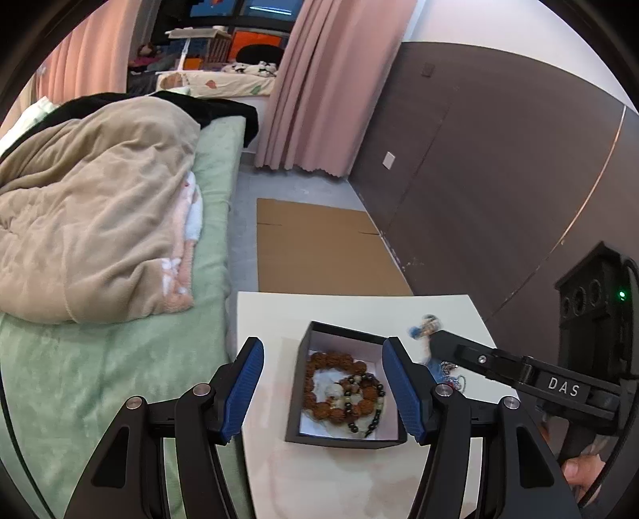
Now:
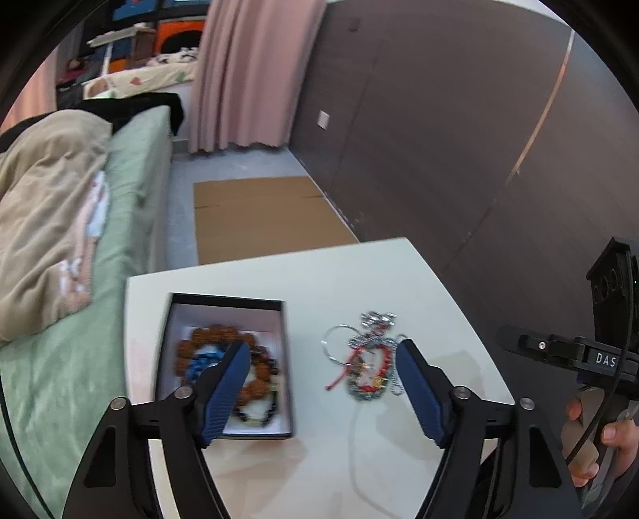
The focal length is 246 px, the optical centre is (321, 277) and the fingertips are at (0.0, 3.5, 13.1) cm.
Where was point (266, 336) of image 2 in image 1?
[371, 365]
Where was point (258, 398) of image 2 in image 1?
[366, 414]
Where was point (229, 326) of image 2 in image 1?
[344, 353]
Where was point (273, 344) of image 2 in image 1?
[377, 372]
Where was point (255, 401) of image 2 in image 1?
[363, 416]
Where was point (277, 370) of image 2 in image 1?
[383, 393]
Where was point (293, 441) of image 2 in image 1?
[387, 451]
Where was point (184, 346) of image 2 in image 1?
[310, 367]
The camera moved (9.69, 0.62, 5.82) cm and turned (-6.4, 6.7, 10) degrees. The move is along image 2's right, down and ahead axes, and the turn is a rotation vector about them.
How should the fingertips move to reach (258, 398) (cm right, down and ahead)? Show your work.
Same point in image 1: (366, 414)
Lens distortion: too large to triangulate
Depth ≈ 19.3 cm
Right of the camera ≈ -5.5 cm
Down from the camera ≈ 10.6 cm
From the fingertips = (right, down, depth) − fingertips = (-5.5, 10.6, 19.3) − (0.0, 3.5, 13.1) = (-5.5, 7.1, 6.2) cm
Between the fingers? no
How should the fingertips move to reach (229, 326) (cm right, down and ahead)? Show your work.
Same point in image 1: (344, 353)
Lens distortion: too large to triangulate
Depth ≈ 22.4 cm
Right of the camera ≈ -8.9 cm
Down from the camera ≈ 4.8 cm
From the fingertips = (right, down, depth) − fingertips = (-8.9, 4.8, 22.4) − (0.0, 3.5, 13.1) = (-8.9, 1.3, 9.3) cm
Between the fingers? no
